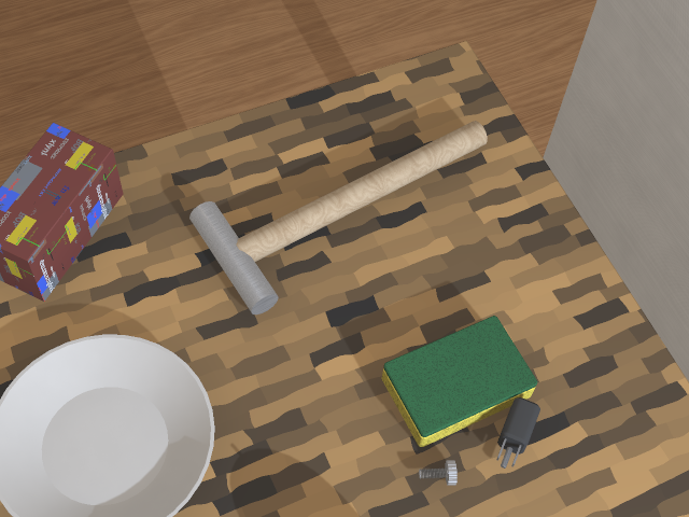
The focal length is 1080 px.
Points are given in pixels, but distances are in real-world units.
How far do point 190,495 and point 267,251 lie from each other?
23.0 cm

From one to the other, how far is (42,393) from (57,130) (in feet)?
0.750

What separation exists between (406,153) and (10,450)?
446 millimetres

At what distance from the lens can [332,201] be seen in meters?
0.969

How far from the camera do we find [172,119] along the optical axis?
201.9cm

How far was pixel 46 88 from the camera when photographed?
2.042 meters

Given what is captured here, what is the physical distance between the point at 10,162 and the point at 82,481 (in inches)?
48.15

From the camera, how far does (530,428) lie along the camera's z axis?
864mm

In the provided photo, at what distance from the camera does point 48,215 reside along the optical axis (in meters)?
0.896

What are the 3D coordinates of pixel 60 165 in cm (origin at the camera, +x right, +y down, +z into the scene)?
(-24.1, -7.9, 92.2)

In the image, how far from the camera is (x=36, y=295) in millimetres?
930

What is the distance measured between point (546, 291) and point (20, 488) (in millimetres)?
470

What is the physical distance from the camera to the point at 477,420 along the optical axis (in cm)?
89.1

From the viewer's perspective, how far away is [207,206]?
3.149ft

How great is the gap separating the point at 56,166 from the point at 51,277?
9.5 centimetres

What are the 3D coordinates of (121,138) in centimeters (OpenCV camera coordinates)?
(-41.0, -22.0, 199.1)

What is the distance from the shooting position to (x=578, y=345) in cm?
93.6

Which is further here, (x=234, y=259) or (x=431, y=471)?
(x=234, y=259)

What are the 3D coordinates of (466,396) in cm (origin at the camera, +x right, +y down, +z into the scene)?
(9.9, 11.2, 87.6)
